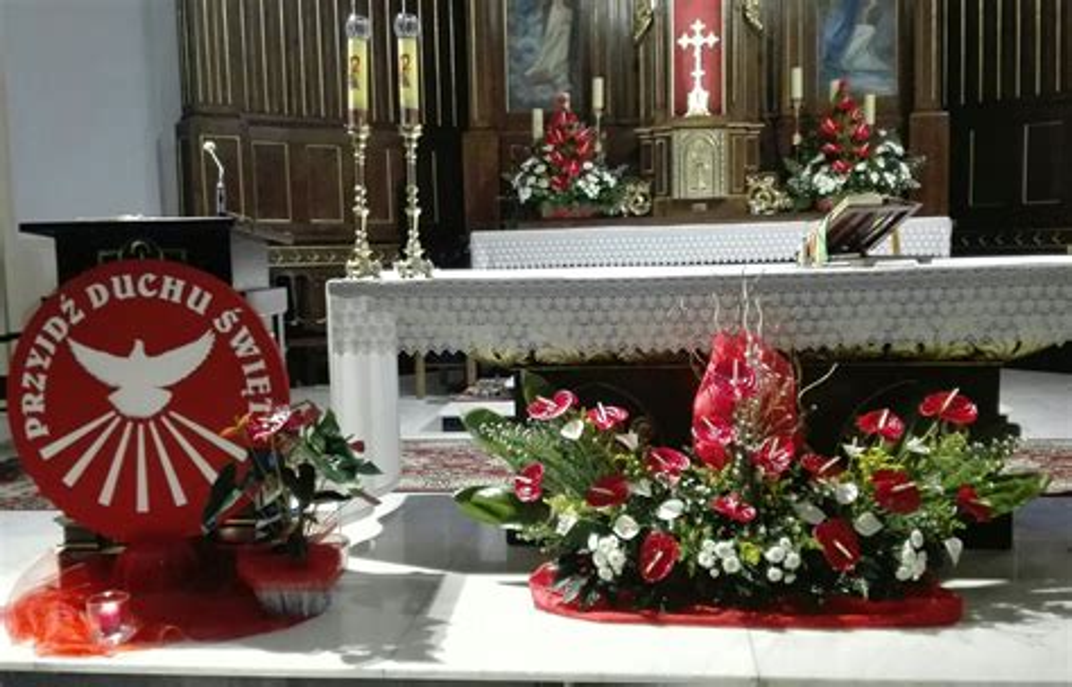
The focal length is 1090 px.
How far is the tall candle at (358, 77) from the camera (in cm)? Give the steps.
Edge pixels: (358, 14), (358, 129)
True size ≈ 36.7 cm
Apparent size = 129 - 14 = 115 px
Distance = focal length × true size / apparent size = 1090 × 36.7 / 115 = 347.9 cm
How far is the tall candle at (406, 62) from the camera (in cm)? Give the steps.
Edge pixels: (407, 11), (407, 127)
True size ≈ 37.3 cm
Apparent size = 127 - 11 = 116 px
Distance = focal length × true size / apparent size = 1090 × 37.3 / 116 = 350.5 cm
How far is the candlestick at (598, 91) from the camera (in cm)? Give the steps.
Edge pixels: (598, 76), (598, 111)
True size ≈ 24.9 cm
Apparent size = 111 - 76 = 35 px
Distance = focal length × true size / apparent size = 1090 × 24.9 / 35 = 775.5 cm
